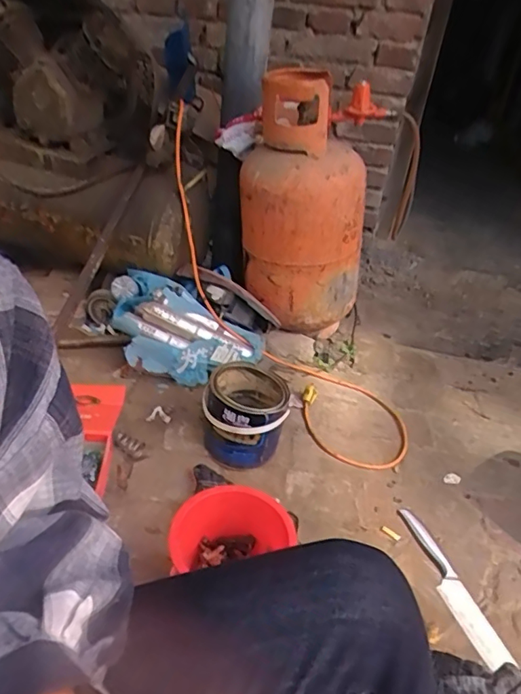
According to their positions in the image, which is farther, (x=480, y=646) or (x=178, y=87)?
(x=178, y=87)

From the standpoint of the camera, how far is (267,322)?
1.247 meters

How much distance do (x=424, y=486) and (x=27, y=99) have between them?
122.3 cm

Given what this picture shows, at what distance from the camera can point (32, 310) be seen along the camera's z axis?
0.923 ft

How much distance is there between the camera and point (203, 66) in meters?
1.440

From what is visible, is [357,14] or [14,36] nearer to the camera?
[14,36]

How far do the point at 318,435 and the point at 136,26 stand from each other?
123.5 cm

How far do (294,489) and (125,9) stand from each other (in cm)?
136.9

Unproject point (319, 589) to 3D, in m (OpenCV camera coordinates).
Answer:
(0.041, 0.168, 0.360)

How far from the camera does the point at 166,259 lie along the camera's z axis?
1284mm

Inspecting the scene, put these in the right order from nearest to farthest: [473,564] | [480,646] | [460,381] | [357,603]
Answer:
1. [357,603]
2. [480,646]
3. [473,564]
4. [460,381]

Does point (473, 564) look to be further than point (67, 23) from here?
No

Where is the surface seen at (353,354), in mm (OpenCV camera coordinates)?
(248, 21, 1390)

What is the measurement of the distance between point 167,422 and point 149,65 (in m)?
0.916

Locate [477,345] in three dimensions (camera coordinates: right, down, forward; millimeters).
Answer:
(596, -3, 1430)

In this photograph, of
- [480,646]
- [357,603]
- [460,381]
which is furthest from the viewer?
[460,381]

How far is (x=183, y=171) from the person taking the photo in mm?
1301

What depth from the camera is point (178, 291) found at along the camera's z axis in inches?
49.66

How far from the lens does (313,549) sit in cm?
39.6

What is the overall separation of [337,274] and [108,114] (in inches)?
28.60

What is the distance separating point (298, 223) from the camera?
1.201 meters

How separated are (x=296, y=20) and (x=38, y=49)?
27.14 inches

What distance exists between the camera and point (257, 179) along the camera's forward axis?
120.0 centimetres
